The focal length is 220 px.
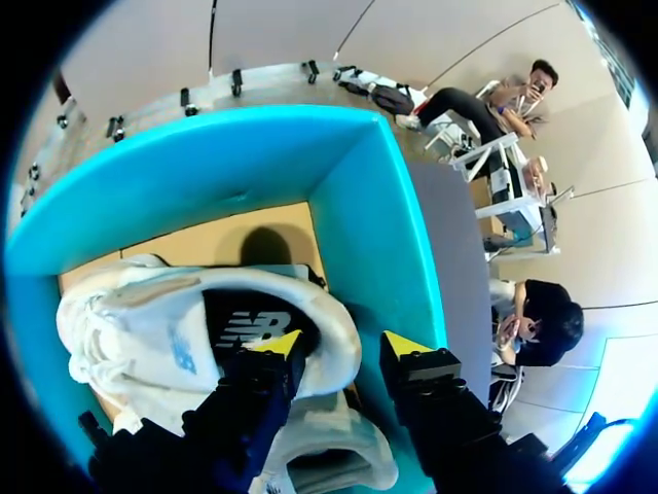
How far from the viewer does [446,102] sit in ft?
3.475

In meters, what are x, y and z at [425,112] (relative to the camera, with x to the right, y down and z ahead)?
(0.611, -1.050, 1.289)

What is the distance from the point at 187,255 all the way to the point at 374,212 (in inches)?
6.71

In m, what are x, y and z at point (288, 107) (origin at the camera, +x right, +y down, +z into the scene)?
(-0.024, -0.063, 0.077)

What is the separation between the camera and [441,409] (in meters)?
0.054

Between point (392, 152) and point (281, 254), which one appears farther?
point (281, 254)

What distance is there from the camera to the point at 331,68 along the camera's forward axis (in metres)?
1.138

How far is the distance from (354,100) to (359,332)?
5.085ft

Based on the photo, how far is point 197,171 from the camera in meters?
0.090

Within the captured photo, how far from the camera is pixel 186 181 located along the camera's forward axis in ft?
0.309

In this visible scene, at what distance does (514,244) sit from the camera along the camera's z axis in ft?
3.684

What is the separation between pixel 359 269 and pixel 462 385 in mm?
102

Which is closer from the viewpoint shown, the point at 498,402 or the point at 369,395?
the point at 369,395

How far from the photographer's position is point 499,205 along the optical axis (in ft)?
2.563

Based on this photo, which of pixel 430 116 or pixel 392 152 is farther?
pixel 430 116

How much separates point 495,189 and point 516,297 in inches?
22.29

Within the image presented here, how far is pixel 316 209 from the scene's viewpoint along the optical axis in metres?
0.198

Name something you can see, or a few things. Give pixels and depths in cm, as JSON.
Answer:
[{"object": "shoebox wall", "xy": [375, 206], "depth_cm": 11.7}]
